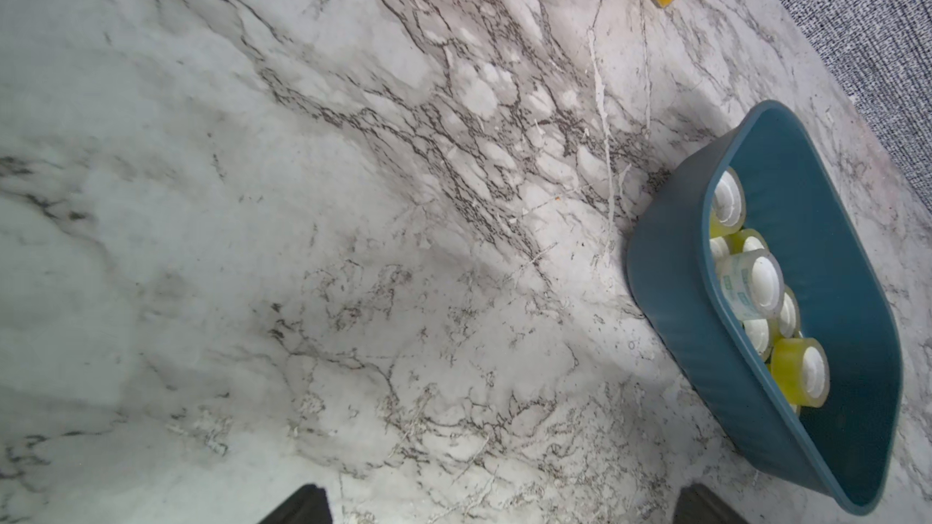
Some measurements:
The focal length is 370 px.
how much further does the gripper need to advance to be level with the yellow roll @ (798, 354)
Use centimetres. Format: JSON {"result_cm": 15.6}
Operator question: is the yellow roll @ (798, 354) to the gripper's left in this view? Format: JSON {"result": false}
